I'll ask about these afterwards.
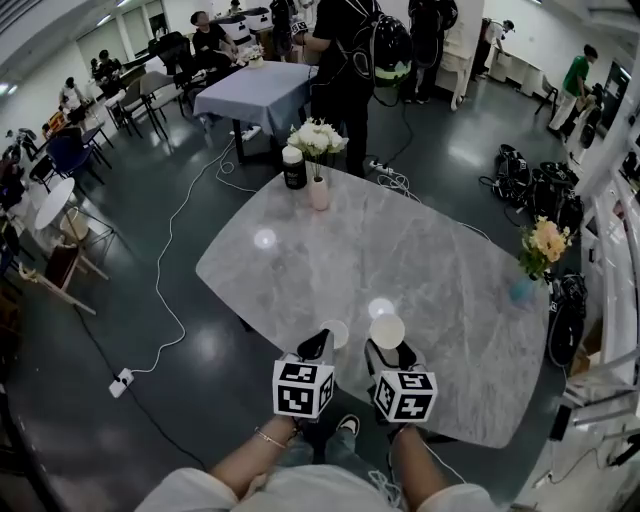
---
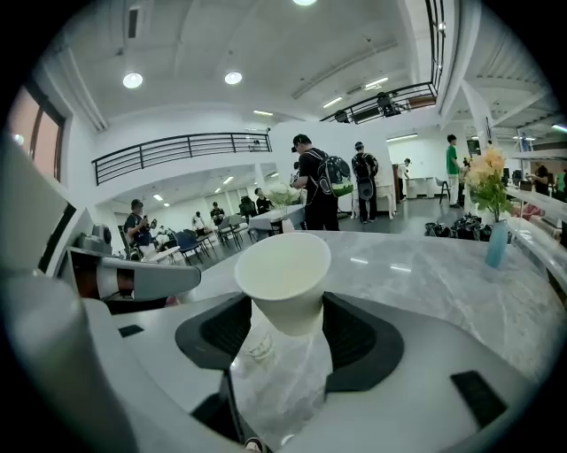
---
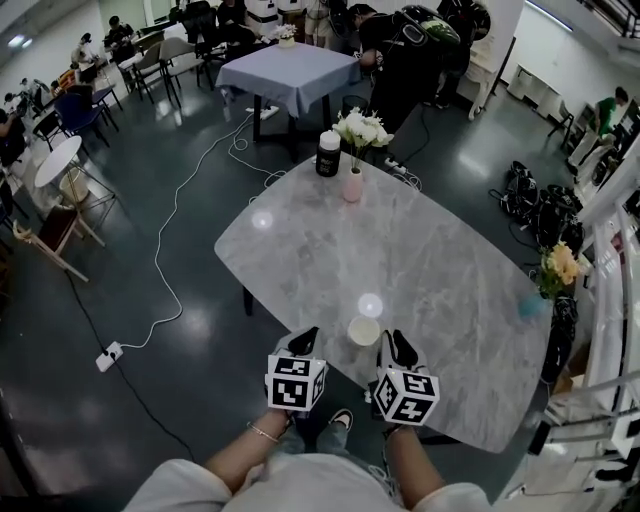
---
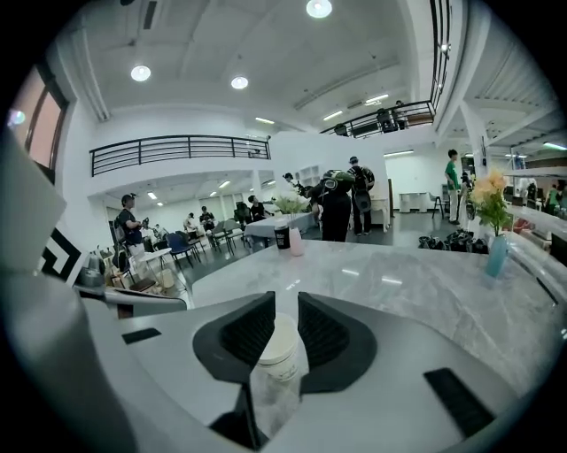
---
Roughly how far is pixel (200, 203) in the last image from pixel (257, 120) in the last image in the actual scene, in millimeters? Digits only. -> 4101
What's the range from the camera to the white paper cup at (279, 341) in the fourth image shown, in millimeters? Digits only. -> 208
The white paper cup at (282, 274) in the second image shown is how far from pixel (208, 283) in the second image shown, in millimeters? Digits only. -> 500
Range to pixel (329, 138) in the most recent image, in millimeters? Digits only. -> 3306
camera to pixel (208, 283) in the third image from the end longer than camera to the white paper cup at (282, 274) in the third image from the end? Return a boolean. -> true
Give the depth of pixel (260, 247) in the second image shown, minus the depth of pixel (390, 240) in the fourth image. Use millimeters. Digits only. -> -2046
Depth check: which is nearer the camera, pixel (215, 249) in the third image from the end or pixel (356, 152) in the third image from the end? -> pixel (356, 152) in the third image from the end
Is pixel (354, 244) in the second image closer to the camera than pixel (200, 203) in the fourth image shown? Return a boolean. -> true
